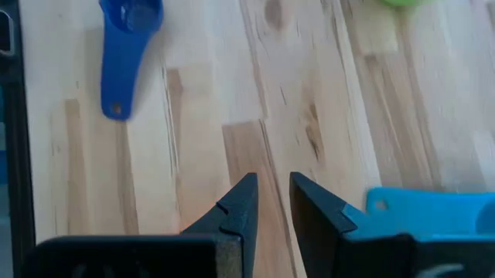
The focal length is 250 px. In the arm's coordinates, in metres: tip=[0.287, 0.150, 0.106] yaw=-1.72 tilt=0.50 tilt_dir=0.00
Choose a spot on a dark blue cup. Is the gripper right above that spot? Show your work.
Dark blue cup: pixel (128, 32)
Where the gripper would land: (274, 178)
Offset right in the picture ≈ -0.132 m
Offset up in the picture ≈ 0.131 m
Picture right, in the arm's axes = (cos(yaw), sin(yaw)) = (cos(-1.72), sin(-1.72)) = (-0.149, -0.989)
Picture up, in the arm's axes = (-sin(yaw), cos(yaw)) = (0.989, -0.149)
Move = offset right × picture right + offset up × picture up = -0.132 × (-0.149, -0.989) + 0.131 × (0.989, -0.149) = (0.149, 0.111) m
Target = tip + move = (0.287, 0.150) + (0.149, 0.111) = (0.436, 0.261) m
Length of the move = √(0.149² + 0.111²) = 0.186 m
Lined up (within 0.02 m)? 0.186 ≥ 0.02, so no
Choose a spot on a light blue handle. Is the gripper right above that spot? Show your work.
Light blue handle: pixel (433, 212)
Where the gripper would land: (274, 178)
Offset right in the picture ≈ 0.124 m
Offset up in the picture ≈ -0.027 m
Picture right, in the arm's axes = (cos(yaw), sin(yaw)) = (cos(-1.72), sin(-1.72)) = (-0.149, -0.989)
Picture up, in the arm's axes = (-sin(yaw), cos(yaw)) = (0.989, -0.149)
Move = offset right × picture right + offset up × picture up = 0.124 × (-0.149, -0.989) + (-0.027) × (0.989, -0.149) = (-0.045, -0.119) m
Target = tip + move = (0.287, 0.150) + (-0.045, -0.119) = (0.242, 0.031) m
Length of the move = √((-0.045)² + (-0.119)²) = 0.127 m
Lined up (within 0.02 m)? 0.127 ≥ 0.02, so no
